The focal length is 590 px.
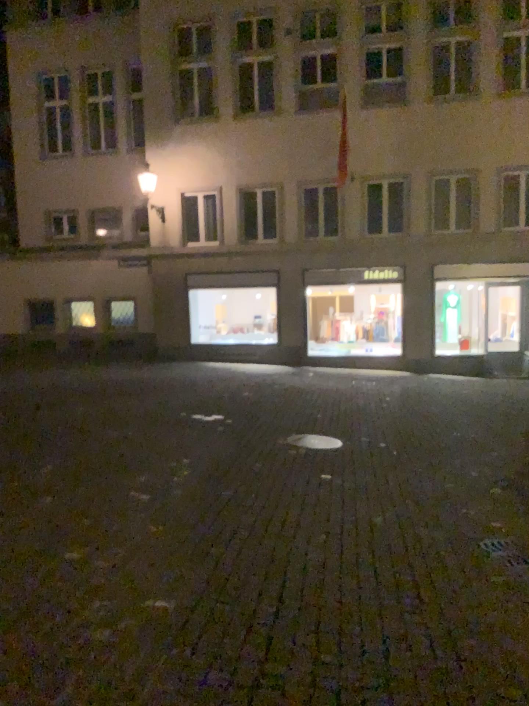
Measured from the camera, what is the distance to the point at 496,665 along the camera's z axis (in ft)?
9.12

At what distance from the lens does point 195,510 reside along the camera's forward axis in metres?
4.88

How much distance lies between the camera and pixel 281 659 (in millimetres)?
2785

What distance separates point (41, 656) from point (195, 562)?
4.12ft

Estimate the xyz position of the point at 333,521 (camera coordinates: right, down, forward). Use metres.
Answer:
(0.56, 1.41, 4.75)

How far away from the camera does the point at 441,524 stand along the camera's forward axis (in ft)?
15.5

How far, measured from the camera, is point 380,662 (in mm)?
2777

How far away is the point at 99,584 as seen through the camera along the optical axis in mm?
3438

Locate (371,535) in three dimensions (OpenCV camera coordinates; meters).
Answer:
(0.82, 1.43, 4.46)

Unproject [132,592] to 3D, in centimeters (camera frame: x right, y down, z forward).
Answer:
(-75, 141, 336)

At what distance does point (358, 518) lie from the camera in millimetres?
4828

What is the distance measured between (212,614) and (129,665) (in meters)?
0.58

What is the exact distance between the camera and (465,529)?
4629mm

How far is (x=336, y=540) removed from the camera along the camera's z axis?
4328 mm
